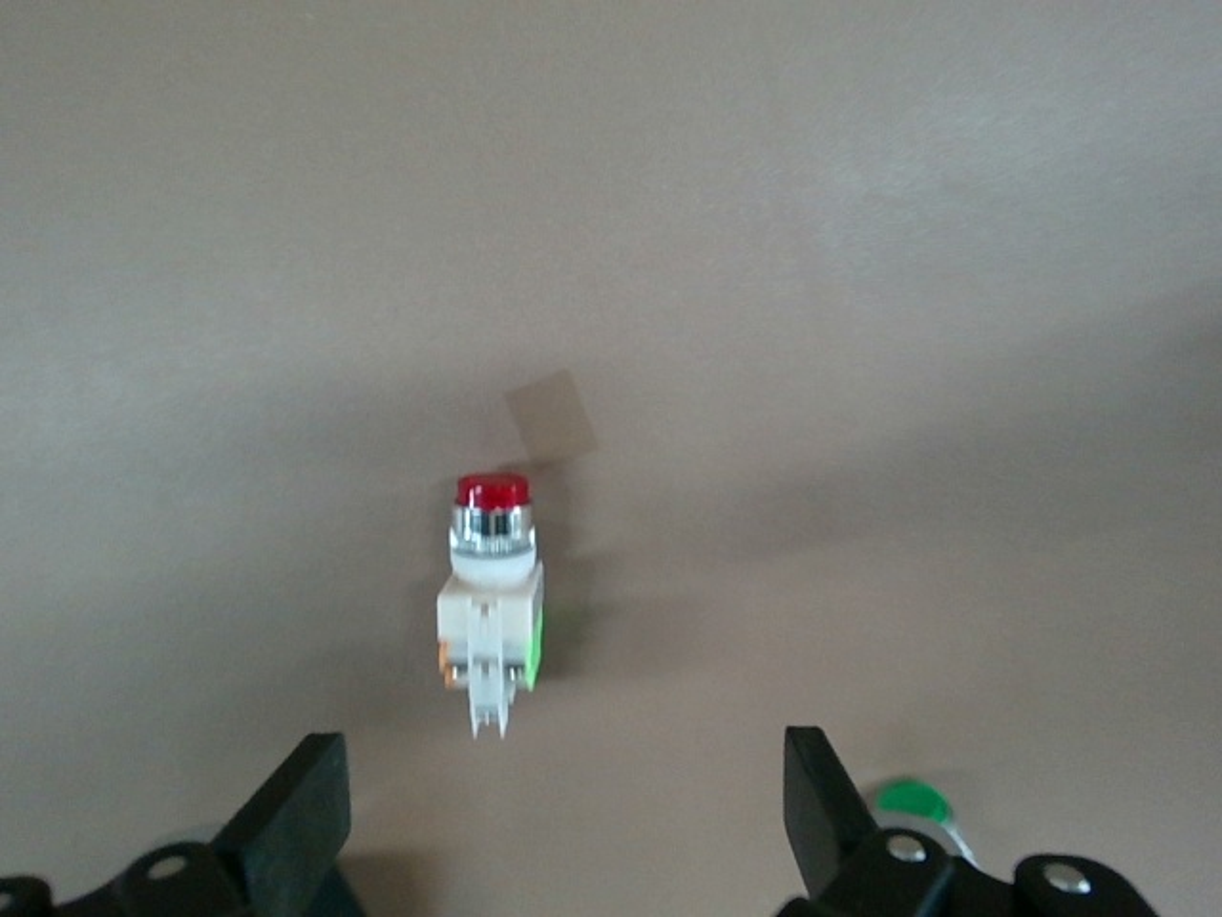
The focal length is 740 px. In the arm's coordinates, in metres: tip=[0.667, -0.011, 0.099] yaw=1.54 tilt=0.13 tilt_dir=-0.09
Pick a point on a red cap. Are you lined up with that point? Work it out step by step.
Red cap: pixel (482, 491)
Spot straight below the gripper: (590, 573)
Gap right in the picture ≈ -0.032 m
Gap up in the picture ≈ 0.037 m
Picture right, in the arm's axes = (cos(yaw), sin(yaw)) = (cos(1.54), sin(1.54)) = (0.031, 1.000)
Picture up, in the arm's axes = (-sin(yaw), cos(yaw)) = (-1.000, 0.031)
Move = gap right × picture right + gap up × picture up = -0.032 × (0.031, 1.000) + 0.037 × (-1.000, 0.031) = (-0.038, -0.031) m
Goal = tip + move = (0.667, -0.011) + (-0.038, -0.031) = (0.629, -0.042) m
Distance to move = √((-0.038)² + (-0.031)²) = 0.049 m
Lined up (within 0.02 m)? 0.049 ≥ 0.02, so no
